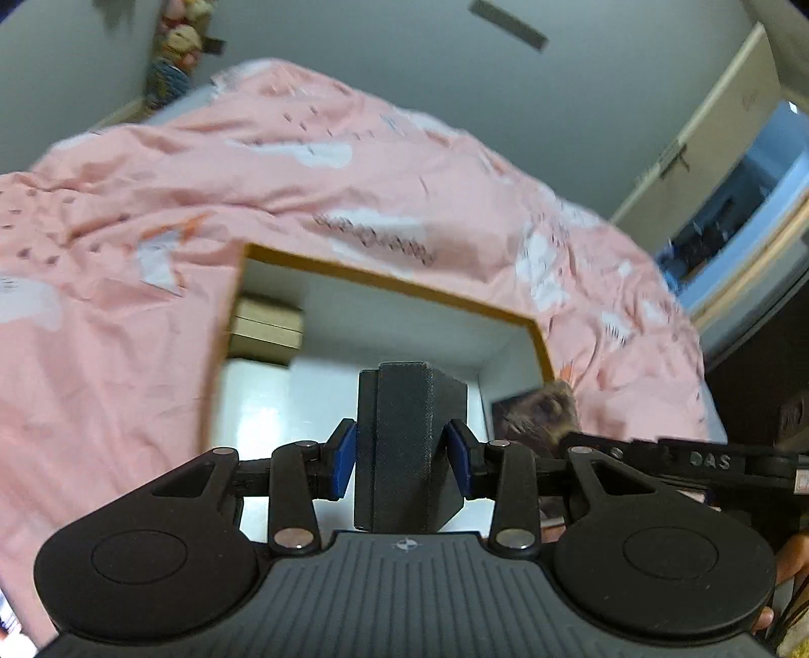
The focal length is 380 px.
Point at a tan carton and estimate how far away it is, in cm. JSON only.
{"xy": [266, 329], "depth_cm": 30.0}
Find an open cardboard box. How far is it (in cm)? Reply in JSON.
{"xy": [385, 284], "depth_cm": 32.3}
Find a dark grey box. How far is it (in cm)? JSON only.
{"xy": [405, 446], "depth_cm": 13.1}
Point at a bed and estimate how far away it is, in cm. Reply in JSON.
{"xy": [127, 243], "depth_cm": 32.1}
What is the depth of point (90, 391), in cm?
22.2
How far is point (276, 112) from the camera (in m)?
0.56
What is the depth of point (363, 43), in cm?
138.5
